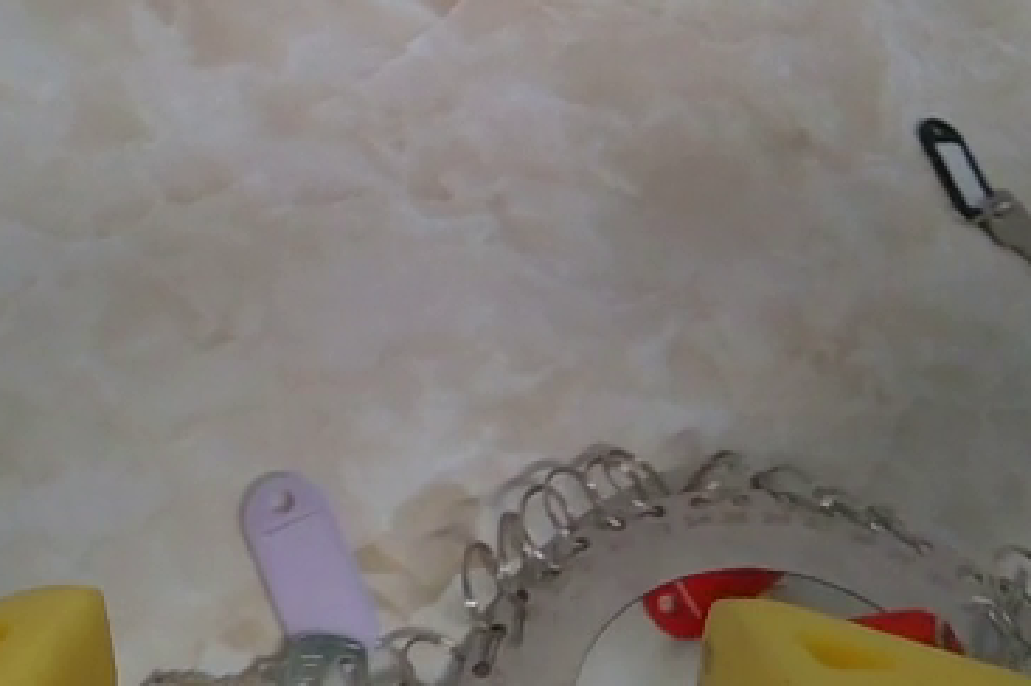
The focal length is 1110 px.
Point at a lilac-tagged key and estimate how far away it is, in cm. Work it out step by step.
Location: (301, 558)
Edges: (267, 475), (337, 635)
Size in pixels = √((337 − 267)² + (635 − 475)²) = 175 px
Physical size ≈ 4.2 cm
Depth = focal length × physical size / size in pixels = 1110 × 4.2 / 175 = 26.6 cm
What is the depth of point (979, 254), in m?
0.41
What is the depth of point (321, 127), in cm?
34.1
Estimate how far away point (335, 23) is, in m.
0.36
